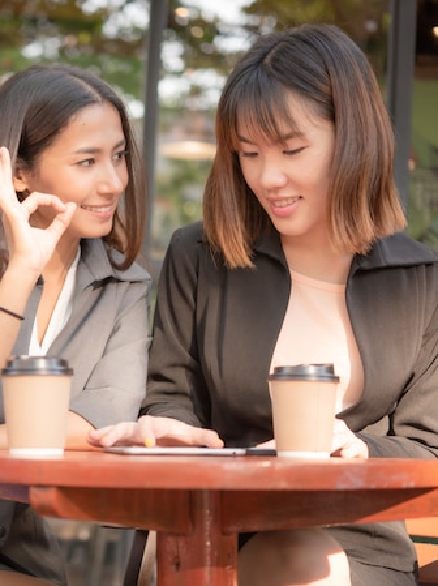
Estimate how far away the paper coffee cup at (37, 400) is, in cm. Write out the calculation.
Edges: (37, 356), (37, 456)
Actual size ≈ 12.8 cm
Apparent size = 456 - 356 = 100 px
Focal length ≈ 1980 px
Distance = focal length · actual size / apparent size = 1980 · 12.8 / 100 = 253.4 cm
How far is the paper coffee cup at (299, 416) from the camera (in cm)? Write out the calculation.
Edges: (303, 363), (303, 457)
Actual size ≈ 12.3 cm
Apparent size = 457 - 363 = 94 px
Distance = focal length · actual size / apparent size = 1980 · 12.3 / 94 = 259.1 cm
